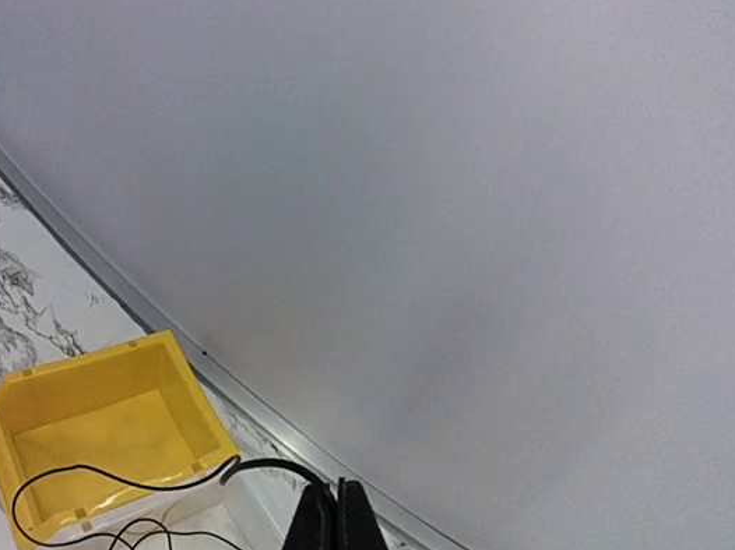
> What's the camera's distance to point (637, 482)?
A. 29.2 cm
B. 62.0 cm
A
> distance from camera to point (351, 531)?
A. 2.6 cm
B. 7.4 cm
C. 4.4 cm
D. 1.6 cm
B
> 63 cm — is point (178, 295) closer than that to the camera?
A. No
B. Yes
B
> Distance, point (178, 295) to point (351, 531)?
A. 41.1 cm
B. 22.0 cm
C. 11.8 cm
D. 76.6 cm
A
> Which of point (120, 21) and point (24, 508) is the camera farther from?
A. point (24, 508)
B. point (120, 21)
B
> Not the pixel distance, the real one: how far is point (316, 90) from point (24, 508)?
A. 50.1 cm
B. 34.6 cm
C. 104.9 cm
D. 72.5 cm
B
